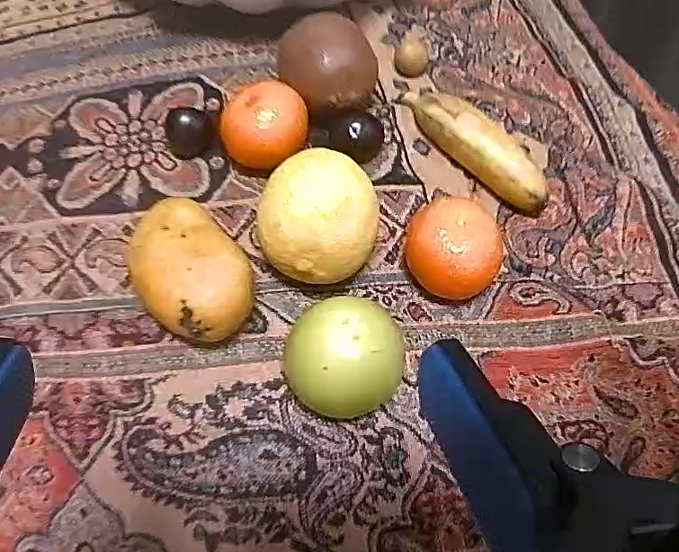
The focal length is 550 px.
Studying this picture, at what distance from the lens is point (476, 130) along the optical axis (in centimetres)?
28.1

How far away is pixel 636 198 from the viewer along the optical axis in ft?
0.914

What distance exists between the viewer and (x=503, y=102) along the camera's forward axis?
1.046ft

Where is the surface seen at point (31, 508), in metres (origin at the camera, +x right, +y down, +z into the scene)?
(-0.125, 0.106, 0.197)

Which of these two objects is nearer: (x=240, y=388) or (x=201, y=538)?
(x=201, y=538)

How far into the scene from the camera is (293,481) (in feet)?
0.707

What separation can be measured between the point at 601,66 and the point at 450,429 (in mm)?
341

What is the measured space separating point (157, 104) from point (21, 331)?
0.530ft

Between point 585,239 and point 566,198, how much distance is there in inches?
1.05

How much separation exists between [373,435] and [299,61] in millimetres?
193

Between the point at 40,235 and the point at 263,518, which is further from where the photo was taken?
the point at 40,235

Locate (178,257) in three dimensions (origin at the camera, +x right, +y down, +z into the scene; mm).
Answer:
(-67, -7, 223)

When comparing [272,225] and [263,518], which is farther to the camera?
[272,225]

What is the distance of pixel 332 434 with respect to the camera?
0.226 meters

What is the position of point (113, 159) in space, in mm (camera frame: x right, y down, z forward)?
(-128, -65, 291)

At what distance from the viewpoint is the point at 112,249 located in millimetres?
262

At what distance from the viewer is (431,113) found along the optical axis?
0.295 metres

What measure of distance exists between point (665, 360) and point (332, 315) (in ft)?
0.543

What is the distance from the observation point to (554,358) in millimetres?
246

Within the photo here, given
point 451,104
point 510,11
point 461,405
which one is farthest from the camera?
point 510,11

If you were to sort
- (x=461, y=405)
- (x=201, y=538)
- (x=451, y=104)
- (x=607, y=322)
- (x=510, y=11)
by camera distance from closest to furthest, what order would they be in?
(x=461, y=405) < (x=201, y=538) < (x=607, y=322) < (x=451, y=104) < (x=510, y=11)

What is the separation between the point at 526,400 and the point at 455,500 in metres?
0.054

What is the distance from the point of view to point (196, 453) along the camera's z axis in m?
0.217
